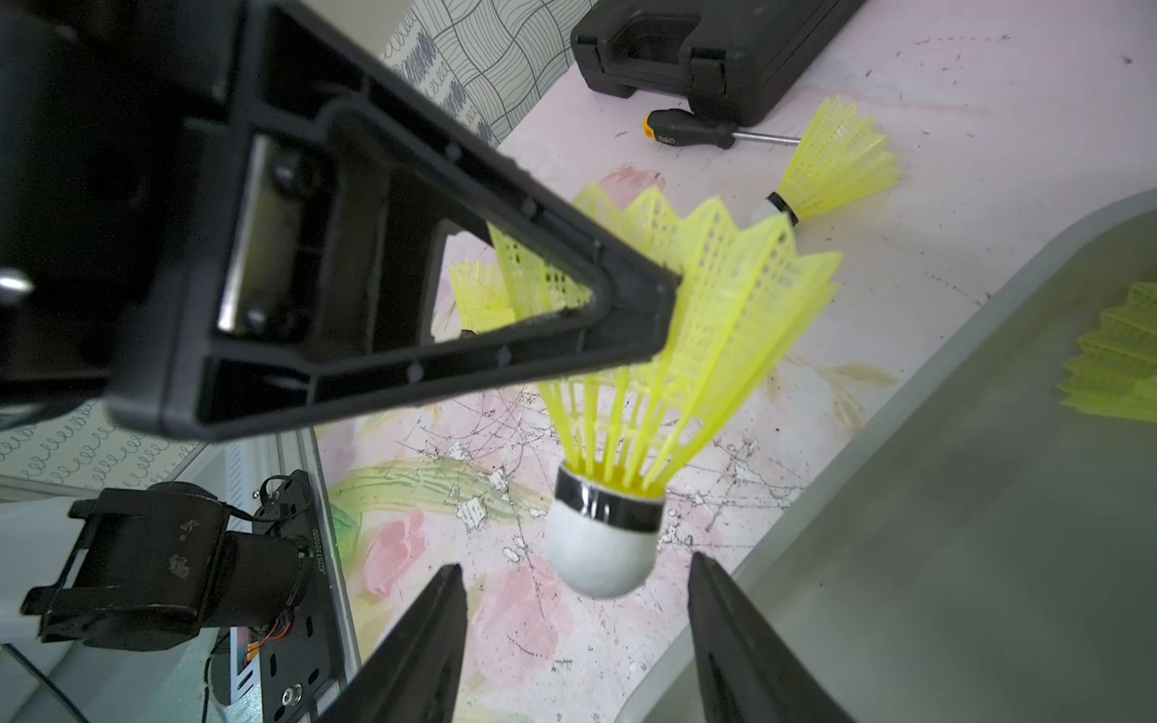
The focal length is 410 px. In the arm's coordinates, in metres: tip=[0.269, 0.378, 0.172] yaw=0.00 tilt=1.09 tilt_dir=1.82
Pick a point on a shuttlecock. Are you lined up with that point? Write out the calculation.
Shuttlecock: at (612, 485)
Spot straight below the gripper: (575, 584)
Gap right in the picture ≈ 0.017 m
Gap up in the picture ≈ 0.014 m
Picture right, in the arm's axes = (cos(yaw), sin(yaw)) = (cos(0.00), sin(0.00)) = (1.000, 0.000)
Picture up, in the arm's axes = (-sin(yaw), cos(yaw)) = (0.000, 1.000)
Move = gap right × picture right + gap up × picture up = 0.017 × (1.000, 0.000) + 0.014 × (0.000, 1.000) = (0.017, 0.014) m
New position = tip + move = (0.269, 0.378) + (0.017, 0.014) = (0.286, 0.392) m
Distance to move = √(0.017² + 0.014²) = 0.022 m
Lined up (within 0.02 m)? 0.022 ≥ 0.02, so no
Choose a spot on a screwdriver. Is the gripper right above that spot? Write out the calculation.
Screwdriver: at (672, 126)
Spot straight below the gripper: (575, 584)
Gap right in the picture ≈ 0.035 m
Gap up in the picture ≈ 0.341 m
Picture right, in the arm's axes = (cos(yaw), sin(yaw)) = (cos(0.00), sin(0.00)) = (1.000, 0.000)
Picture up, in the arm's axes = (-sin(yaw), cos(yaw)) = (0.000, 1.000)
Move = gap right × picture right + gap up × picture up = 0.035 × (1.000, 0.000) + 0.341 × (0.000, 1.000) = (0.035, 0.341) m
New position = tip + move = (0.269, 0.378) + (0.035, 0.341) = (0.304, 0.719) m
Distance to move = √(0.035² + 0.341²) = 0.343 m
Lined up (within 0.02 m)? 0.343 ≥ 0.02, so no
